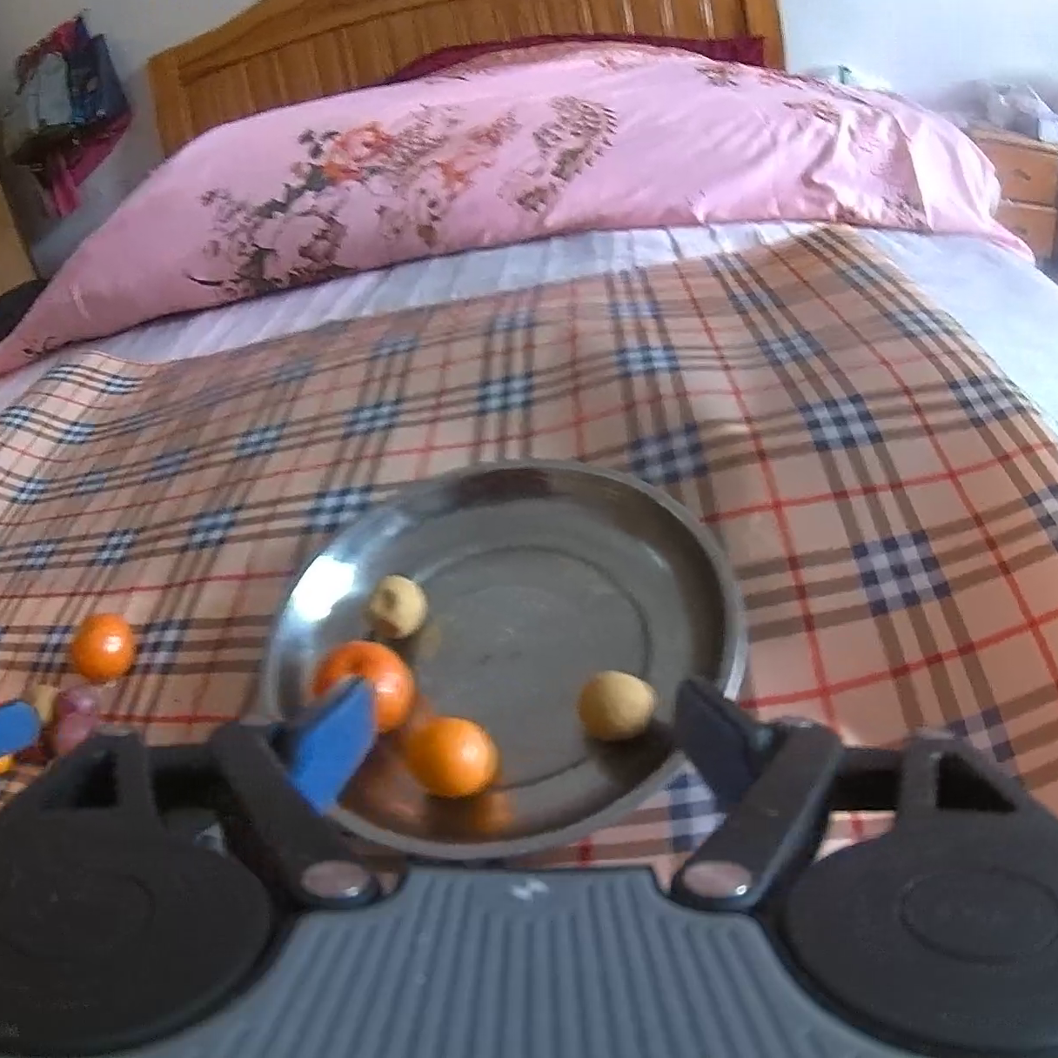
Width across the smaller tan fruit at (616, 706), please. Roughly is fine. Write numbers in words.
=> Three centimetres
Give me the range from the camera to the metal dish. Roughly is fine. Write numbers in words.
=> Thirty-two centimetres
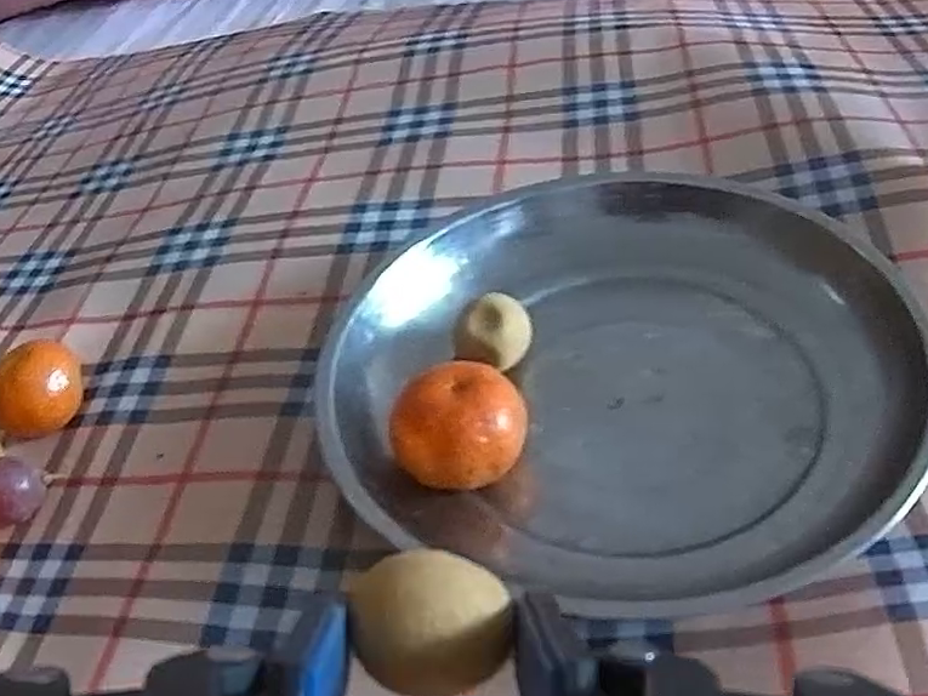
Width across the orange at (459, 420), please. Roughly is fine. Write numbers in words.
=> Four centimetres
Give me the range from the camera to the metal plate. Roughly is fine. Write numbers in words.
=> Thirty-one centimetres
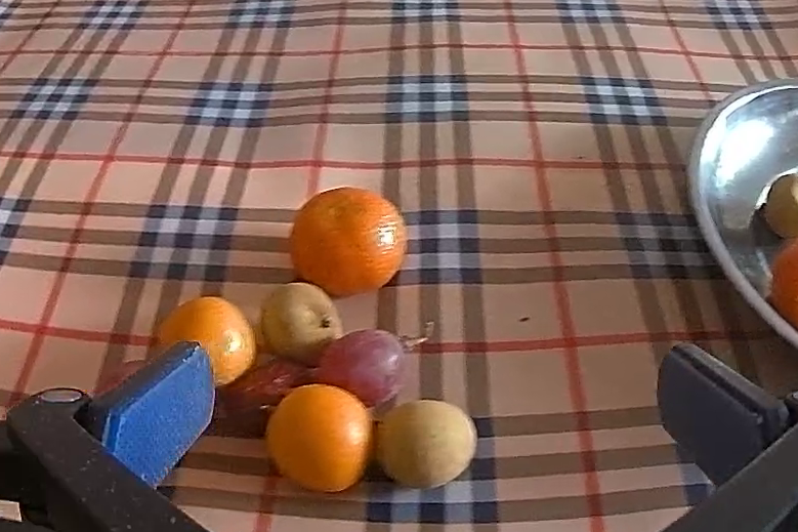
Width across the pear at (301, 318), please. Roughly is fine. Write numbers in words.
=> Three centimetres
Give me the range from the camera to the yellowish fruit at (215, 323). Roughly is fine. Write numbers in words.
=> Twenty-four centimetres
